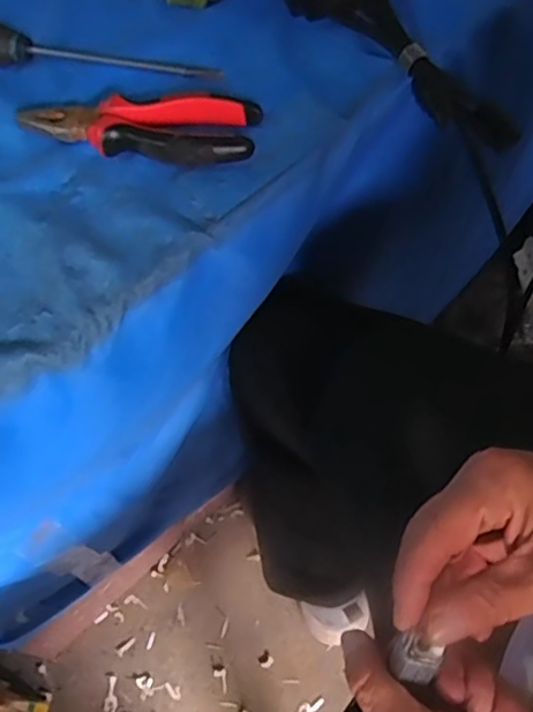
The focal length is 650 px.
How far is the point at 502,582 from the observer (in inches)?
10.69

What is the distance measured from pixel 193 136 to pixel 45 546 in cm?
40.5

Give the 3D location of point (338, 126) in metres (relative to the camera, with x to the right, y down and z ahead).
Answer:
(0.047, -0.149, 0.429)

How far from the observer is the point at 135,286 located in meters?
0.382

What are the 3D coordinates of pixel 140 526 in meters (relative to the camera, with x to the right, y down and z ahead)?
(-0.143, 0.194, 0.727)

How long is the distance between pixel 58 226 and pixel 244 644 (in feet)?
2.202

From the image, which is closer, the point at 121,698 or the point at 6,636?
the point at 6,636

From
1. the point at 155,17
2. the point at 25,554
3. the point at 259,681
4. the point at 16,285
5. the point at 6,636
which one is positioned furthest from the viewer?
the point at 259,681

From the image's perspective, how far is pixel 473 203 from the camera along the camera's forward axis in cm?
47.8

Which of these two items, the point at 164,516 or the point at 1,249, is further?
the point at 164,516

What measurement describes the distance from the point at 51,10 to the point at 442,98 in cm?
31.0

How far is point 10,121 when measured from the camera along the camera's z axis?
0.453 metres

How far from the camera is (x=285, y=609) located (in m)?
0.879

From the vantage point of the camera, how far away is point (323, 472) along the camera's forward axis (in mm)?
618

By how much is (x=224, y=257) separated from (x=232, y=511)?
61.2 cm

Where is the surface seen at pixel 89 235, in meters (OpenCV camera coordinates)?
(-0.107, -0.072, 0.395)

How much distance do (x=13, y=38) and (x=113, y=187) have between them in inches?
6.05

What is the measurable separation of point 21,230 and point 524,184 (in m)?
0.575

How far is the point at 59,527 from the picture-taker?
1.980 ft

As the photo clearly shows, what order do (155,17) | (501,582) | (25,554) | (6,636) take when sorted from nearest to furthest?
(501,582) → (155,17) → (25,554) → (6,636)

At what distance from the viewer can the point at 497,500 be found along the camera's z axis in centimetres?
27.4

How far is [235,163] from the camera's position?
1.363 feet
